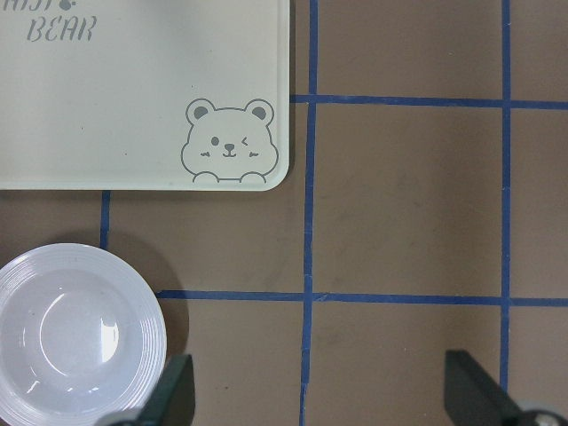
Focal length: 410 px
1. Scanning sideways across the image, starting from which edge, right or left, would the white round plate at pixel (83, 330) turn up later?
right
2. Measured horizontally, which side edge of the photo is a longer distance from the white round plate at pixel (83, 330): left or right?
right
